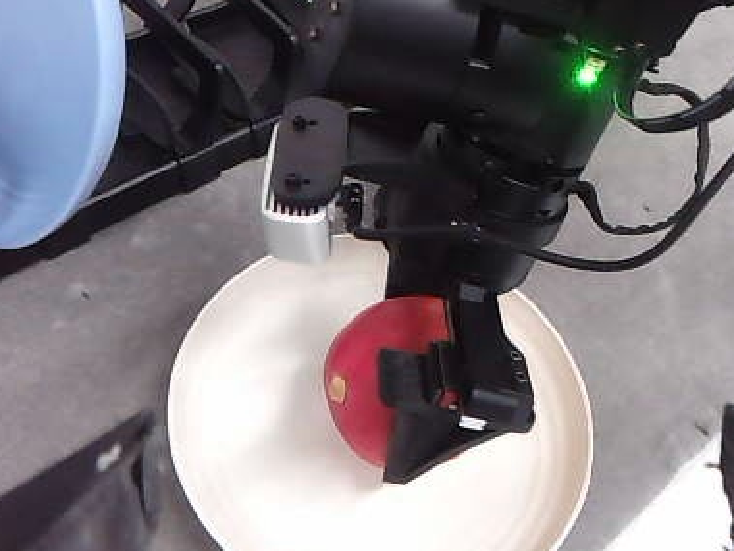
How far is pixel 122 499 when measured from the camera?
11.1cm

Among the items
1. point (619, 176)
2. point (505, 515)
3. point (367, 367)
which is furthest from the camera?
point (619, 176)

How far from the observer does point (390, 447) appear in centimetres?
37.2

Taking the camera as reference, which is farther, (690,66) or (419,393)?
(690,66)

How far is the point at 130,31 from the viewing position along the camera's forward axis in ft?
1.80

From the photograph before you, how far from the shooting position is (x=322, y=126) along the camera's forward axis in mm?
294

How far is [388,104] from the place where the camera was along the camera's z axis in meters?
0.29

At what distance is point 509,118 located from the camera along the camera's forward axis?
0.28 meters

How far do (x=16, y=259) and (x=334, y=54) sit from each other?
0.25 m

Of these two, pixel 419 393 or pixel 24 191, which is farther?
pixel 24 191

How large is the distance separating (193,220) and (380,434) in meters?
0.19

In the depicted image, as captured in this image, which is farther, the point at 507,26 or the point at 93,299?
the point at 93,299

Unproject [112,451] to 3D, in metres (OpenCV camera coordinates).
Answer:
(-0.031, 0.022, 0.114)

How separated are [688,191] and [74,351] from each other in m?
0.40

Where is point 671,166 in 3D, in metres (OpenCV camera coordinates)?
(0.213, -0.076, 0.594)

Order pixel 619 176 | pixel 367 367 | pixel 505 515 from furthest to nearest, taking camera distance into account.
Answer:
pixel 619 176 → pixel 505 515 → pixel 367 367

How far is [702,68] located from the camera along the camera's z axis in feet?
2.20

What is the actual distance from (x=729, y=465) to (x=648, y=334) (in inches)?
15.96

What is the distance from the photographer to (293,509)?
1.320 feet

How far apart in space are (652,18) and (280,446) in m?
0.26

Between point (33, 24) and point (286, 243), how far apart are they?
0.20m

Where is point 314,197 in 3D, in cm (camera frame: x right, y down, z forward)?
(-1.7, -2.6, 28.8)

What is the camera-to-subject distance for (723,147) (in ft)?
2.03
